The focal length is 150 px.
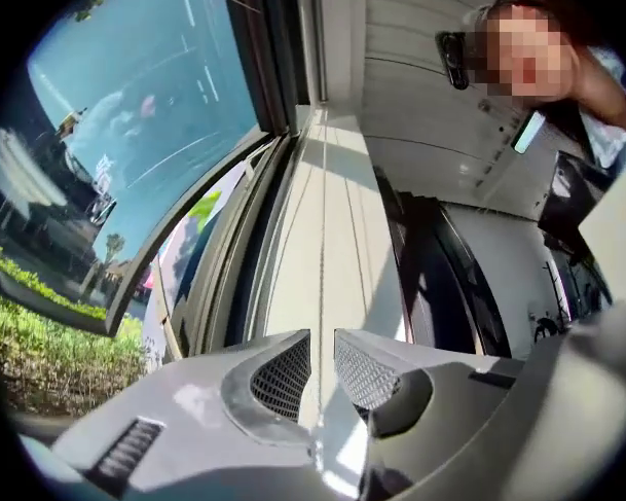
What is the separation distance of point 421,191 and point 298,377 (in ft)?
7.597

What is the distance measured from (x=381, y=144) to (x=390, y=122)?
241 millimetres

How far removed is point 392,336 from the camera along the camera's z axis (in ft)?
0.687

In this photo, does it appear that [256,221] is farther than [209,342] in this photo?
Yes

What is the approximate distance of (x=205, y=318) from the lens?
187mm

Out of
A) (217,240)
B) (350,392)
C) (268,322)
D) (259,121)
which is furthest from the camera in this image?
(259,121)

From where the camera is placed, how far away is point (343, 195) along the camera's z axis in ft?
1.225

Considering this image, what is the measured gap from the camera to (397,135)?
4.057ft

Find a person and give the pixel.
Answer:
(597, 83)

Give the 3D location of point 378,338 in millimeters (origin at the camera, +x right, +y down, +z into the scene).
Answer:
(40, 54, 82)

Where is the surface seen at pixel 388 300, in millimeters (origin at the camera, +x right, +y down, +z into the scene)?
(127, 86, 239)

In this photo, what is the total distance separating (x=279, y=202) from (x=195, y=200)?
9.16 inches

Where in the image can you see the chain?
(323,248)

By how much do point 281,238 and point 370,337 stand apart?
0.907 ft

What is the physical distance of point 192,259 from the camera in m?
0.378

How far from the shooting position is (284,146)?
441mm

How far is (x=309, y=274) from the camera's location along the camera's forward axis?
280 millimetres

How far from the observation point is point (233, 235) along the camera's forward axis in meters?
0.255
